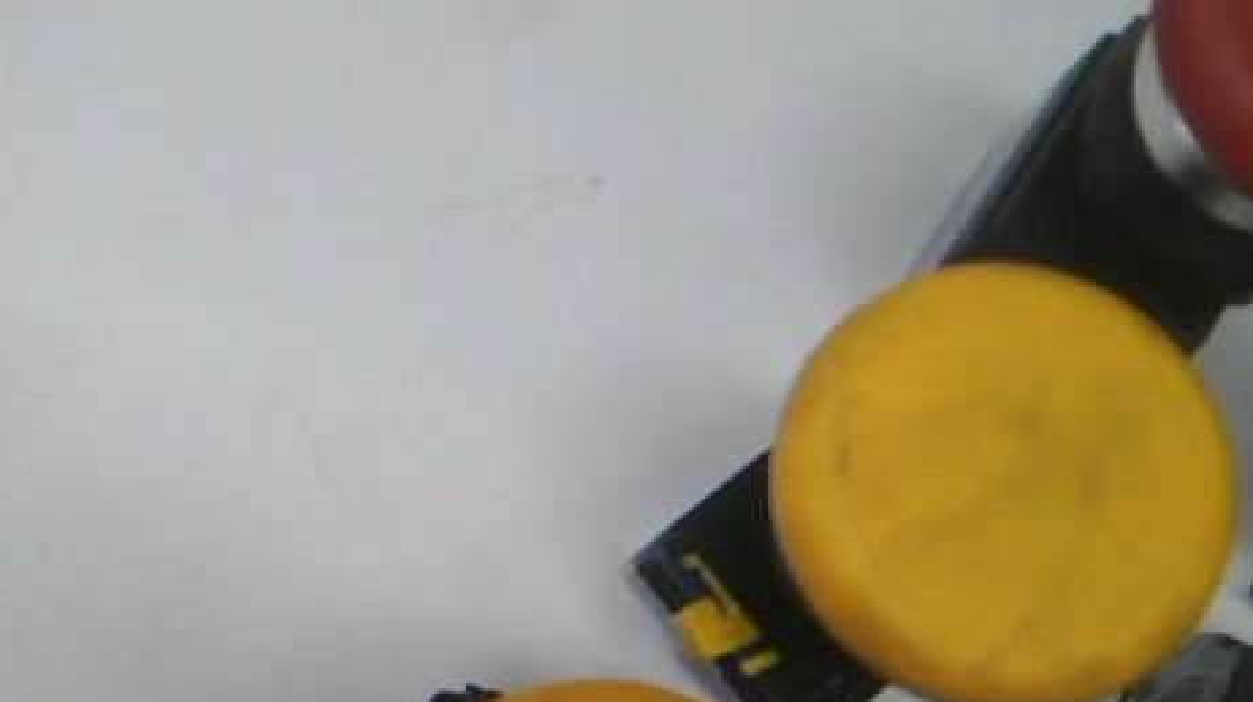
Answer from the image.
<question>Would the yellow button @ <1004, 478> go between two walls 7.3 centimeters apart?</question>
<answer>Yes</answer>
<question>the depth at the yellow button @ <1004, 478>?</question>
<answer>10.9 centimeters</answer>
